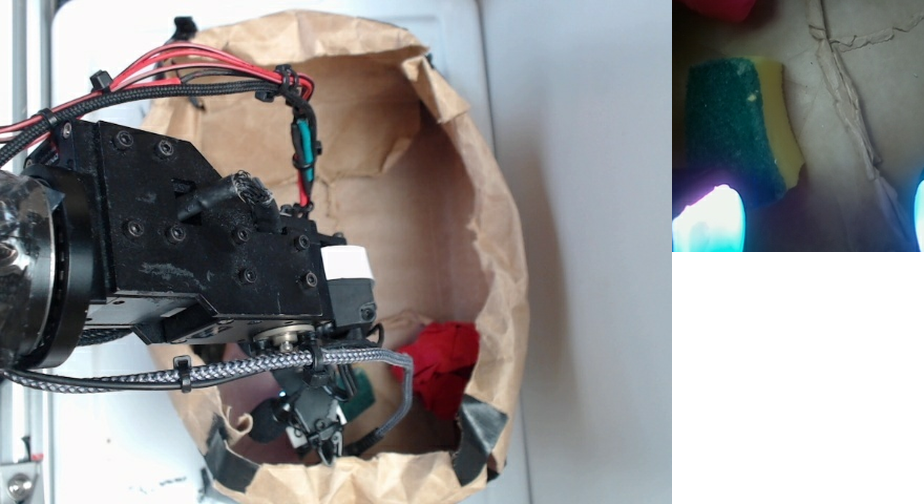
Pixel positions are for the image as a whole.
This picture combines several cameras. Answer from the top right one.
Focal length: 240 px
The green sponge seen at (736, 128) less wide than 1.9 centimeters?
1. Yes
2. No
2. No
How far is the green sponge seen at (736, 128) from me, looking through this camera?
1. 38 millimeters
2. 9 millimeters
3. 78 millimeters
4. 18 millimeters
3. 78 millimeters
